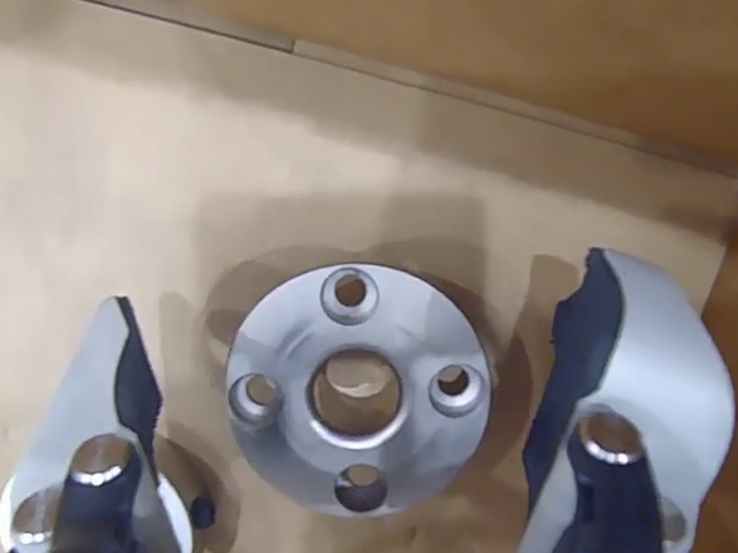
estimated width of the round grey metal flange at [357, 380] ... 5.4 cm
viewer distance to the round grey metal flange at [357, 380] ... 13.5 cm
